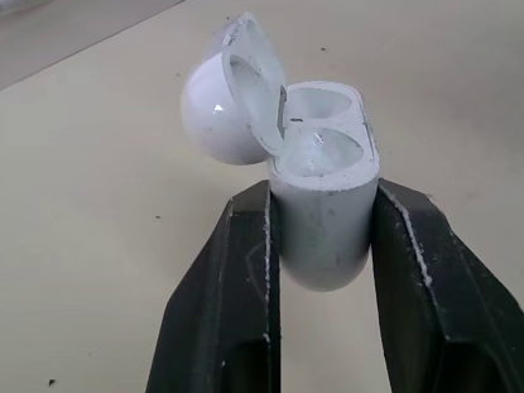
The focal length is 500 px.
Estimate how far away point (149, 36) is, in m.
0.298
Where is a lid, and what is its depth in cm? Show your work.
Pixel: (253, 67)
Endpoints: (234, 21), (282, 143)
Size in the image = √((282 - 234)² + (143 - 21)²) = 131 px
Real size ≈ 2.4 cm
Depth = focal length × real size / size in the image = 500 × 2.4 / 131 = 9.2 cm
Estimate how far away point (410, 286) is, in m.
0.068
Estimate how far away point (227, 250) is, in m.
0.071
